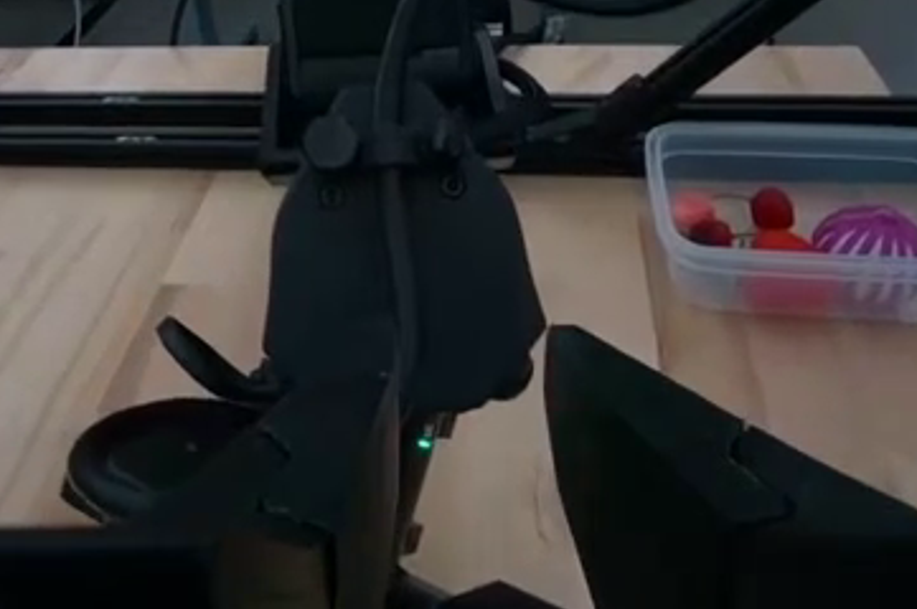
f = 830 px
Left/right offset of the purple ribbed ball with respect to the end effector? -> 231 millimetres right or so.
how far away is the purple ribbed ball from the camera in this shot -> 414 millimetres.
